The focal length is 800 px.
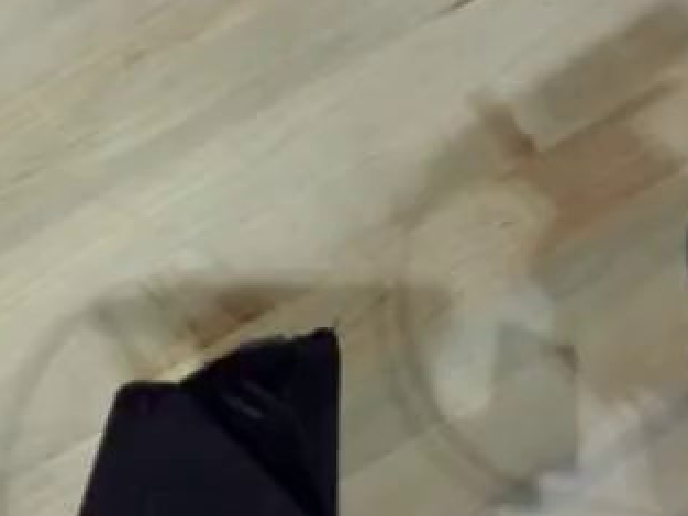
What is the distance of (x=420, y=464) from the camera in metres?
0.396

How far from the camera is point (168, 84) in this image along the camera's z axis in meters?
0.410

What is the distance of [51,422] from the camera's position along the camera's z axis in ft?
1.244

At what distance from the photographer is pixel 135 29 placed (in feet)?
1.352

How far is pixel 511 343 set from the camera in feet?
1.345

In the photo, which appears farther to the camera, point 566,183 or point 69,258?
point 566,183

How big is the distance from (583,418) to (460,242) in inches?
4.34

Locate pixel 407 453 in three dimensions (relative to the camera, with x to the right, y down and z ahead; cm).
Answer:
(3.2, 9.8, 39.6)

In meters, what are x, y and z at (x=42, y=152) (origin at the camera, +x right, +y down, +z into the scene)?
(-0.149, -0.052, 0.398)

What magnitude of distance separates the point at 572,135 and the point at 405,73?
0.311 feet

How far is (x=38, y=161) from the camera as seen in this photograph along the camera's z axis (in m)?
0.397

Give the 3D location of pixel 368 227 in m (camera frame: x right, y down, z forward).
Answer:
(0.012, -0.016, 0.410)

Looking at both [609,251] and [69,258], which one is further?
[609,251]

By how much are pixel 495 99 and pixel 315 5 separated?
107 mm

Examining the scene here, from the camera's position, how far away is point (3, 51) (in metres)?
0.403

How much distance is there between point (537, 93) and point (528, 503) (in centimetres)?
21.4

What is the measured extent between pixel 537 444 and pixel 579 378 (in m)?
0.041

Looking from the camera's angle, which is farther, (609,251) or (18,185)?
(609,251)

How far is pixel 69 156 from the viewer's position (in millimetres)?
399

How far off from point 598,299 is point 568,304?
0.055 feet

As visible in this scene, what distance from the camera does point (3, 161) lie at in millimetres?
395
